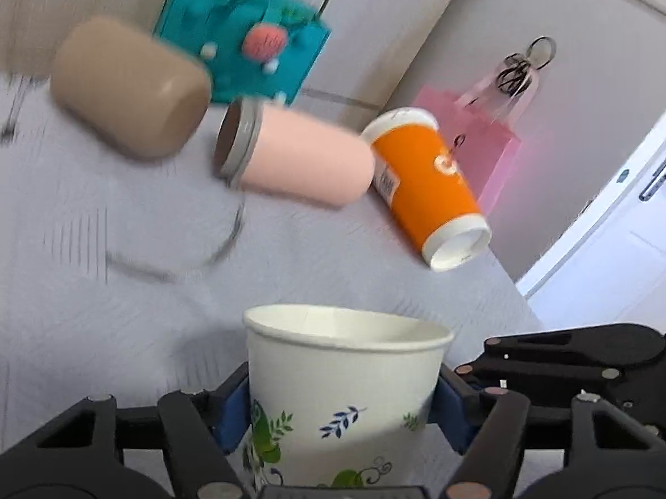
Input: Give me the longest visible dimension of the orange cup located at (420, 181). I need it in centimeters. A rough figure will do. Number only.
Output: 15
